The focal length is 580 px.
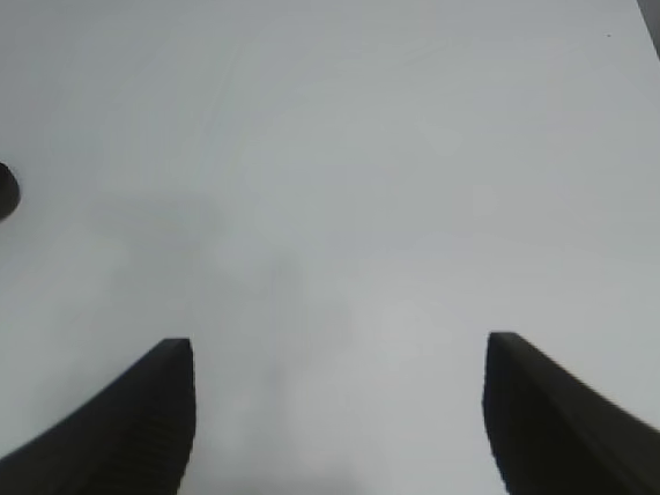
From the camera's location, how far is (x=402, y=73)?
0.513 meters

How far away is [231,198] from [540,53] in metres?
0.310

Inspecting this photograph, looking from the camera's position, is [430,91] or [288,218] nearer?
[288,218]

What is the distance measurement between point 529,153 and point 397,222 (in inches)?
4.99

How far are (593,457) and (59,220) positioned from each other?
0.427m

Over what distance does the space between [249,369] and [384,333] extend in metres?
0.089

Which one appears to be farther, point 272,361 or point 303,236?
point 303,236

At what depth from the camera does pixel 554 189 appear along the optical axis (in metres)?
0.437

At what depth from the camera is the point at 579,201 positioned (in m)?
0.430

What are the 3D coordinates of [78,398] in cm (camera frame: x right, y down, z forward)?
(-15.3, 9.1, 35.7)

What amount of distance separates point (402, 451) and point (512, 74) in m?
0.341

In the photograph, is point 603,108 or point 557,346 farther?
point 603,108

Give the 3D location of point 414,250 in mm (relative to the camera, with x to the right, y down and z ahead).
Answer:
(60, 2, 410)

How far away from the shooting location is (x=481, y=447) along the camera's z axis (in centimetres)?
9.5

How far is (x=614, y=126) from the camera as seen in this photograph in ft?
1.542

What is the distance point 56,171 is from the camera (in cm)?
45.6

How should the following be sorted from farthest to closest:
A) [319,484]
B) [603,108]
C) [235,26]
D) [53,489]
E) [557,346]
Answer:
[235,26], [603,108], [557,346], [319,484], [53,489]

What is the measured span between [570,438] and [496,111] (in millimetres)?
438

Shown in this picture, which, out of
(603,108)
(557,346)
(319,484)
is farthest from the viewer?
(603,108)

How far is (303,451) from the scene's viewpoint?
338mm

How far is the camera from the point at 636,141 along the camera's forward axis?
1.509 feet

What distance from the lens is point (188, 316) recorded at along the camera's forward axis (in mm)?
385

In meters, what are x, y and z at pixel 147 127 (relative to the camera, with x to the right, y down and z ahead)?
(-0.153, -0.100, 0.481)
